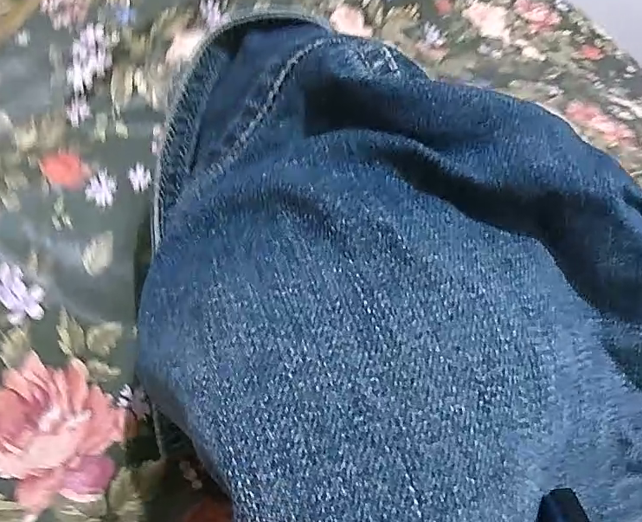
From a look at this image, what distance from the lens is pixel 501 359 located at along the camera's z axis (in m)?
0.098

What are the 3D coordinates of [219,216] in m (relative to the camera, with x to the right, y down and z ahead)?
(-0.024, -0.011, 0.126)

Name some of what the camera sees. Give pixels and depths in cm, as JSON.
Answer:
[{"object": "jeans", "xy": [456, 346], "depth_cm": 9.7}]

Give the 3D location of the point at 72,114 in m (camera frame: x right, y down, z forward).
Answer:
(-0.122, -0.075, 0.234)

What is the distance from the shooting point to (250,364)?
0.099 metres

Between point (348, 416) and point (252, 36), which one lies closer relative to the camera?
point (348, 416)

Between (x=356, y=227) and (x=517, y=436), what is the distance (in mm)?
54

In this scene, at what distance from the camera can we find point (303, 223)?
0.116 meters

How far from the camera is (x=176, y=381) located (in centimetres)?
10.4

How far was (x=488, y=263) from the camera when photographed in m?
0.114

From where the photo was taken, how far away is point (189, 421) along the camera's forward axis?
0.098 meters

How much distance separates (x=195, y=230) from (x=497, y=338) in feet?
0.246

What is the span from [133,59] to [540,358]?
248 millimetres

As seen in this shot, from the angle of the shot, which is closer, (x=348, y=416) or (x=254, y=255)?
(x=348, y=416)

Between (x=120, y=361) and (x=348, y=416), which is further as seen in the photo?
(x=120, y=361)

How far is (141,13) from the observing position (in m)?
0.312

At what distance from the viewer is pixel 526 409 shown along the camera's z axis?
0.094 metres

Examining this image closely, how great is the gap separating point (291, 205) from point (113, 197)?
0.145 m
